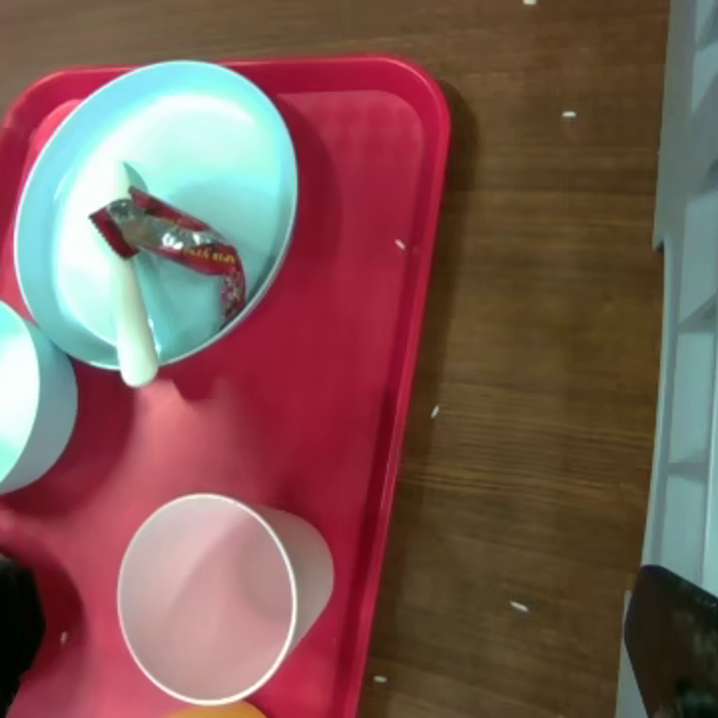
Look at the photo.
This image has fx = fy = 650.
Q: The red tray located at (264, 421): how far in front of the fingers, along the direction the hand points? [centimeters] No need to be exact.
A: 22
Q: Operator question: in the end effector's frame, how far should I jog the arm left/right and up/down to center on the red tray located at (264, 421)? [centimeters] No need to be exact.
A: 3 to the left, 10 down
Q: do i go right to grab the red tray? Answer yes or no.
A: No.
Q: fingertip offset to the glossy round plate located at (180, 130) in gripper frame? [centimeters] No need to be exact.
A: 9 to the left, 3 up, 34 forward
